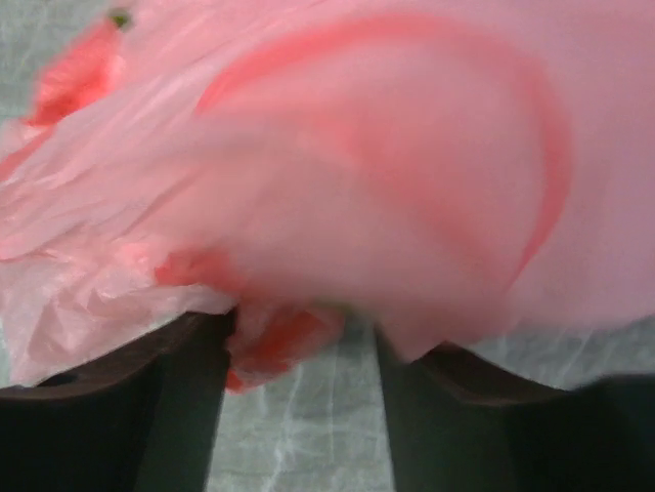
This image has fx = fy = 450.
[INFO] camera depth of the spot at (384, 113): 13.5 centimetres
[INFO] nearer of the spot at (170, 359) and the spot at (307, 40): the spot at (170, 359)
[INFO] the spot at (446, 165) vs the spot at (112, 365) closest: the spot at (112, 365)
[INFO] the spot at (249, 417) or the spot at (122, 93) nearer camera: the spot at (122, 93)
